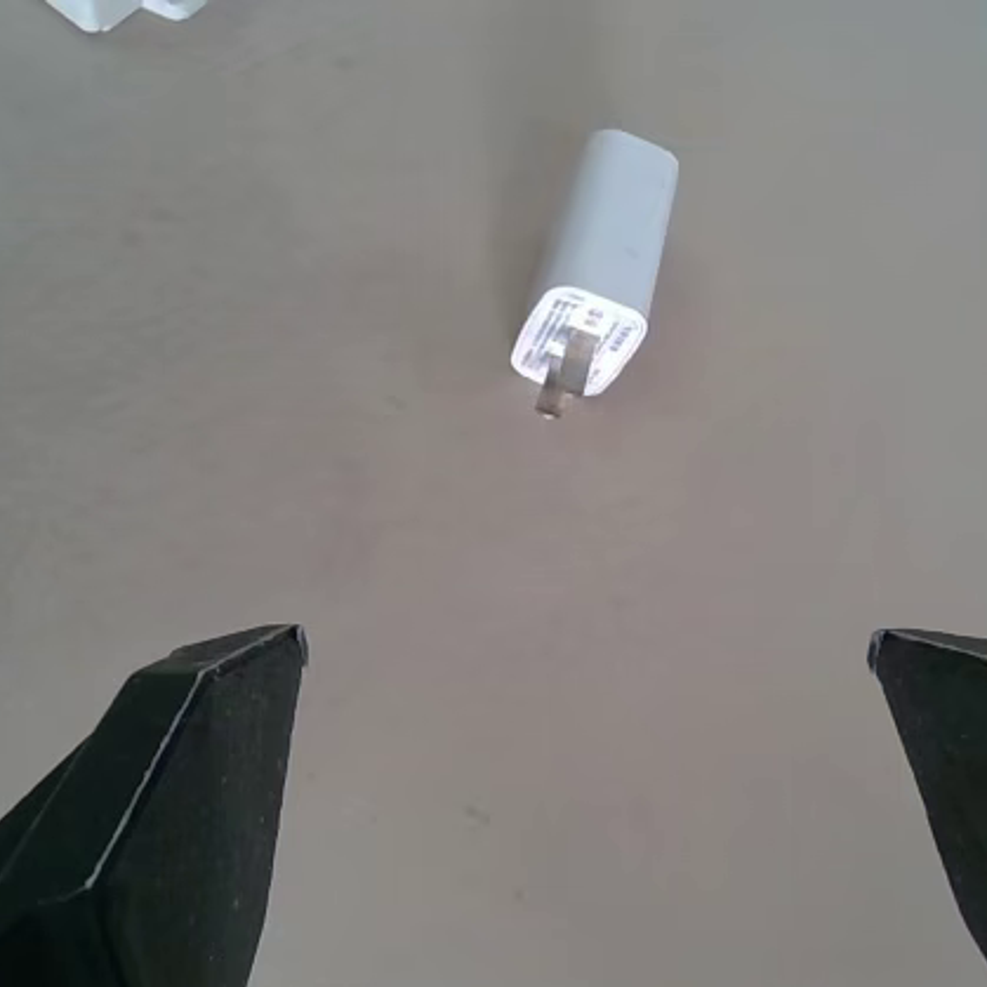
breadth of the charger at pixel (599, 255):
0.9 in.
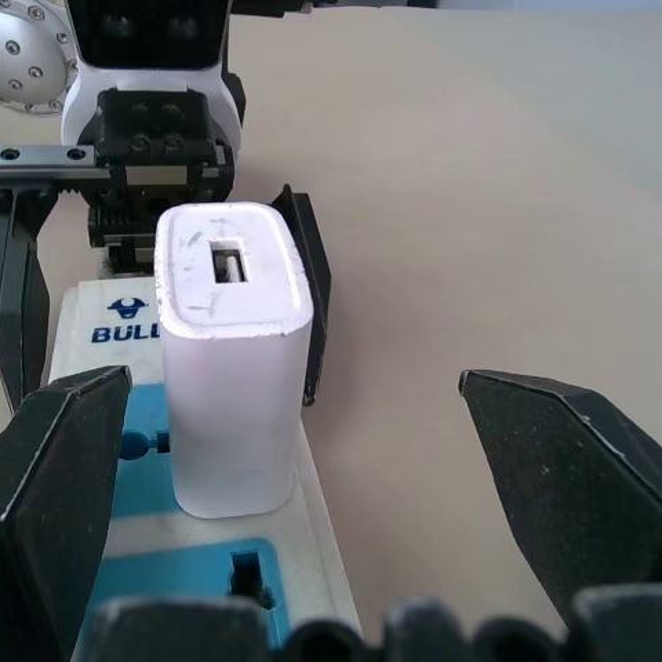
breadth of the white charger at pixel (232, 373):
1.0 in.
